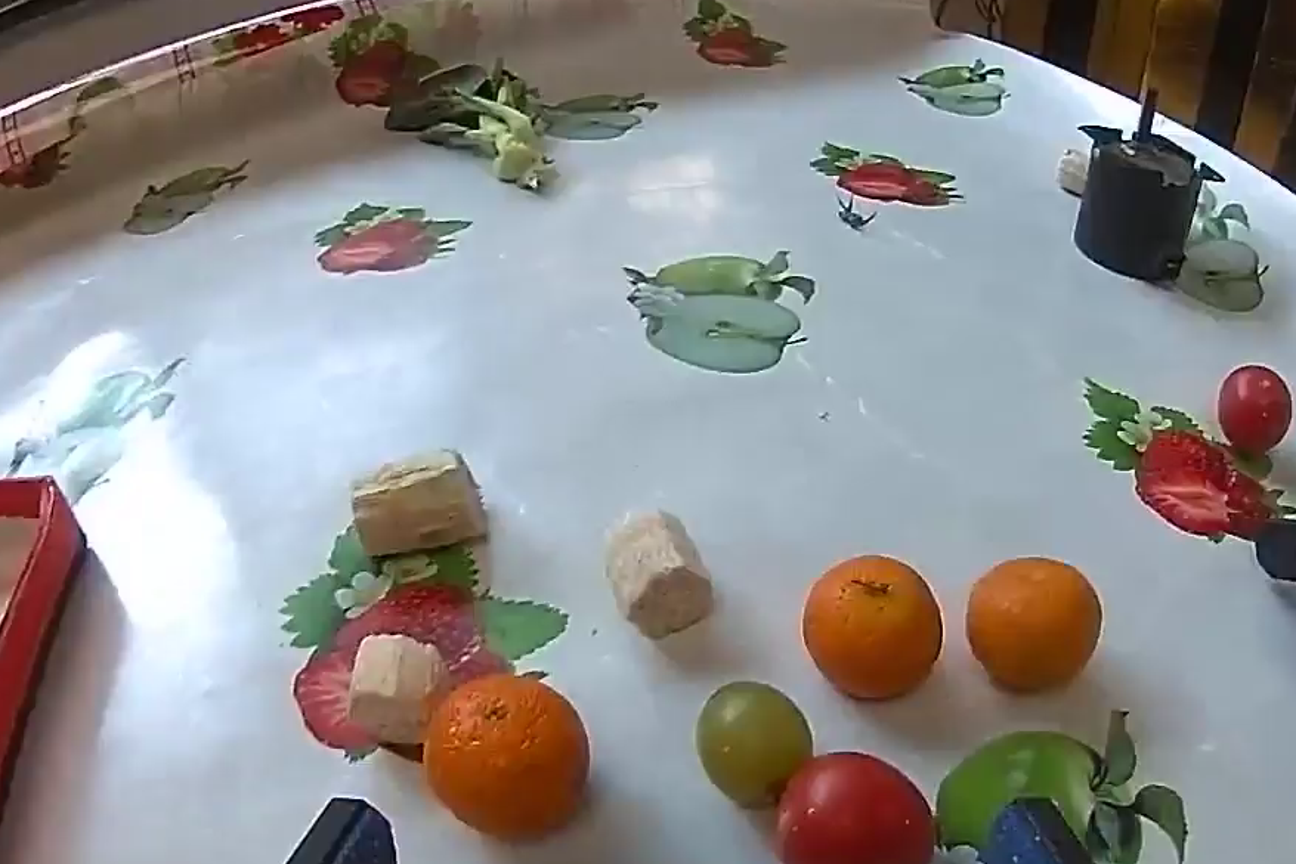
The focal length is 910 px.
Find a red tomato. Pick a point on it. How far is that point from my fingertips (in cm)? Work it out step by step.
Where the fingertips would meet: at (684, 802), depth ≈ 13.1 cm
Red tomato: at (851, 826), depth ≈ 17.4 cm
Forward = object depth − fingertip depth = 17.4 − 13.1 = 4.3 cm
Right of the fingertips ≈ 3.3 cm
Down from the fingertips ≈ 1.7 cm
Distance = √(forward² + right² + down²) = √(4.3² + 3.3² + 1.7²) = 5.7 cm
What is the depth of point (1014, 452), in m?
0.294
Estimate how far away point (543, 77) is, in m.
0.571
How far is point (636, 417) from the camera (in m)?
0.304
